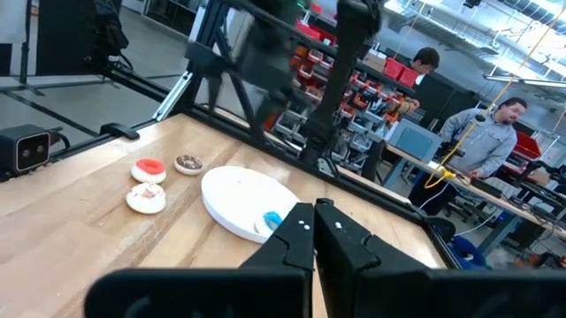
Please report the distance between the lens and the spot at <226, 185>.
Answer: 19.9 inches
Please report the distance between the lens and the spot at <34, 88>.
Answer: 83.9 inches
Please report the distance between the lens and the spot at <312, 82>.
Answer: 95.5 inches
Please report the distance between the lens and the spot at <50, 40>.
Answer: 84.6 inches
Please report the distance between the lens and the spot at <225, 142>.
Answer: 27.2 inches
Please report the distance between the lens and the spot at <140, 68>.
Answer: 111.4 inches
